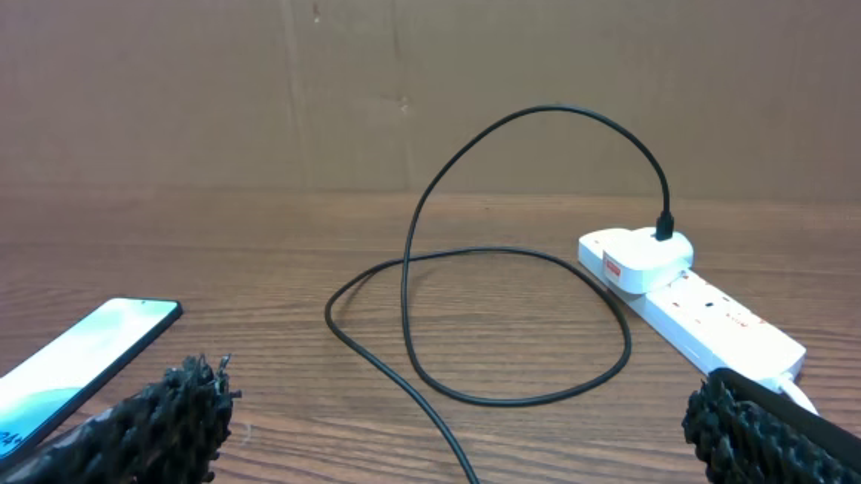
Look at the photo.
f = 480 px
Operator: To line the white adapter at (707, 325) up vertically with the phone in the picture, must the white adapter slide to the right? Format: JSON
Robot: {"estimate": "no"}
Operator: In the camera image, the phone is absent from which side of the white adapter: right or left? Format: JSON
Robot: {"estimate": "right"}
